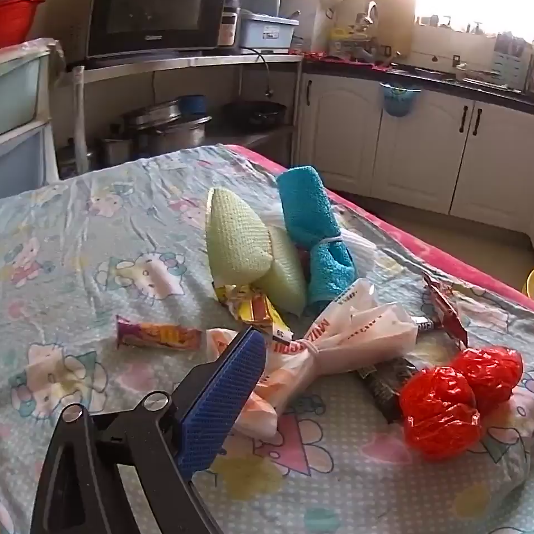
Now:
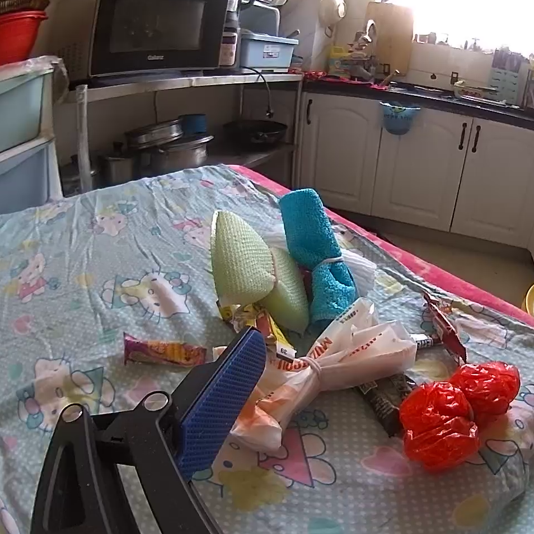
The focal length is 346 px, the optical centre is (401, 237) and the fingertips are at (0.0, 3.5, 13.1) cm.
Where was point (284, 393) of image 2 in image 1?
[280, 378]
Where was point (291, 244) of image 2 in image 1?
[289, 223]
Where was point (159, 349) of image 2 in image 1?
[153, 332]
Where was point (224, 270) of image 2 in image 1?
[220, 249]
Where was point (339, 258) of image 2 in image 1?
[338, 238]
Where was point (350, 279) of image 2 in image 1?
[349, 259]
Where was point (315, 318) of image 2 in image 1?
[313, 299]
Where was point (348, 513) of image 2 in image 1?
[346, 502]
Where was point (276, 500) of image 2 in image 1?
[272, 489]
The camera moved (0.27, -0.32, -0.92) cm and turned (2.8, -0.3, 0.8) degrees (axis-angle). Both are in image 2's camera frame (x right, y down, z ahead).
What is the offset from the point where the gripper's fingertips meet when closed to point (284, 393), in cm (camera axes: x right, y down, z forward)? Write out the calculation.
In image 1: (280, 378)
Lens distortion: too large to triangulate
Depth ≈ 20.7 cm
Right of the camera ≈ -7.9 cm
Down from the camera ≈ 10.6 cm
Offset = (right, down, depth) - fingertips = (-7.9, 10.6, 20.7) - (0.0, 3.5, 13.1) = (-7.9, 7.1, 7.6) cm
If I closed now, would that point be between the fingertips? no
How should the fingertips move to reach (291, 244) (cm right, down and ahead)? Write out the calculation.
In image 1: (289, 223)
Lens distortion: small
Without the rotation = (289, 223) rotated by (-2.8, 0.3, -0.8) degrees = (291, 241)
Shift in y = 241 - 244 = -3 px, too small to triangulate
Depth ≈ 33.7 cm
Right of the camera ≈ -11.1 cm
Down from the camera ≈ 0.7 cm
Offset = (right, down, depth) - fingertips = (-11.1, 0.7, 33.7) - (0.0, 3.5, 13.1) = (-11.1, -2.8, 20.6) cm
If I closed now, would that point be between the fingertips? no
